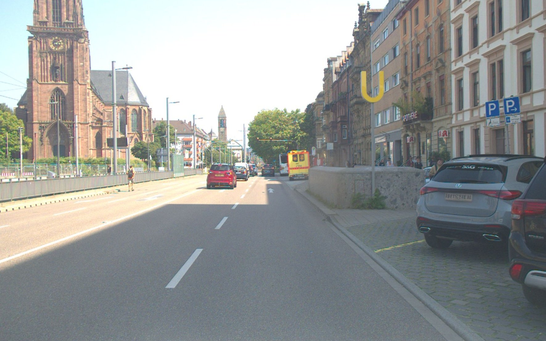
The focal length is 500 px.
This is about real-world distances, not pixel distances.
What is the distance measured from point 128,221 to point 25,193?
11003 mm

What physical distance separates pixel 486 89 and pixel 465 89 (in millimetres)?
3444

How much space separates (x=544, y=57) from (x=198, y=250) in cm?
2204

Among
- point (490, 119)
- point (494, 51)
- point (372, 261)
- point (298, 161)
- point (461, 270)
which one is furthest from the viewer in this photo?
point (298, 161)

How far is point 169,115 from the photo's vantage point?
5657cm

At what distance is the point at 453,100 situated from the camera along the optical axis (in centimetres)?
3584

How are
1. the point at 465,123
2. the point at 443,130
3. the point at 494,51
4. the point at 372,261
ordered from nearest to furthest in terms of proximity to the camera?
the point at 372,261, the point at 494,51, the point at 465,123, the point at 443,130

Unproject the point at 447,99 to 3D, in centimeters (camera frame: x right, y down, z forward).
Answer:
(1292, -504, 3695)

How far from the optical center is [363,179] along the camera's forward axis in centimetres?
1699

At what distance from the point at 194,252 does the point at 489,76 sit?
86.4 feet

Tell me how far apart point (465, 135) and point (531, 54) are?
9.31 m

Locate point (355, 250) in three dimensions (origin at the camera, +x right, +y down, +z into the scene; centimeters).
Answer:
(150, 139, 907)

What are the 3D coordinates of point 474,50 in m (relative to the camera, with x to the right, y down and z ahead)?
(12.97, -7.41, 32.06)

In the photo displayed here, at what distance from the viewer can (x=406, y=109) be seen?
4462 centimetres

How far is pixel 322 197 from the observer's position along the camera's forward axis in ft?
70.5

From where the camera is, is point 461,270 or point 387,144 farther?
point 387,144

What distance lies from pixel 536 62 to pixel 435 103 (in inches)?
564

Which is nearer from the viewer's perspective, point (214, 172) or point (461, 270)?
point (461, 270)

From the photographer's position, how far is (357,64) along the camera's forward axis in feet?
239

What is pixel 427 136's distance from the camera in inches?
1643

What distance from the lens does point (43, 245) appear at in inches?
374

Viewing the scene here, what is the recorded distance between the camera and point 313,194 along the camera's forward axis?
2466 cm

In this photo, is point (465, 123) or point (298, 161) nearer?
point (465, 123)
